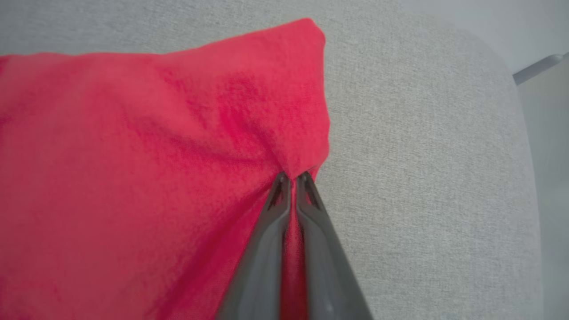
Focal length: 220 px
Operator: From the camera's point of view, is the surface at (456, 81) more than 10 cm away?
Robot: yes
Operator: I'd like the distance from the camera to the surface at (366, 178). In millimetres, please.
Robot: around 177 mm
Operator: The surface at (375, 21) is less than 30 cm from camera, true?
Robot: yes
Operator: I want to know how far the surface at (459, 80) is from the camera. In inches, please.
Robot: around 9.4 in
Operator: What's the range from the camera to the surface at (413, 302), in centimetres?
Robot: around 16.6 cm
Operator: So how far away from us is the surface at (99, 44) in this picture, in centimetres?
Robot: around 15.2 cm
